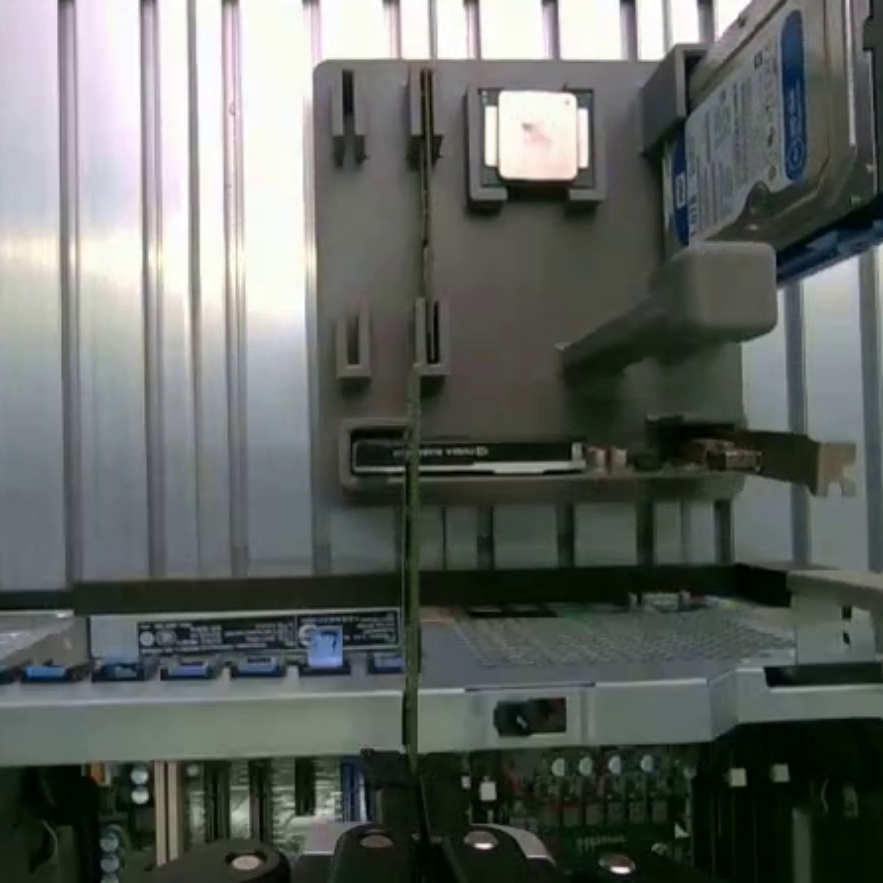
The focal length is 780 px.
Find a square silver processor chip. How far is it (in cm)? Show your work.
Location: (539, 129)
Edge pixels: (538, 92), (538, 181)
Apparent span = 181 - 92 = 89 px
Physical span: about 4.3 cm
Depth = focal length * physical span / apparent span = 780 * 4.3 / 89 = 37.7 cm
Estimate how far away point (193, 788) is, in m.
0.352
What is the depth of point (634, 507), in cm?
38.7
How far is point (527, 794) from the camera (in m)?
0.360
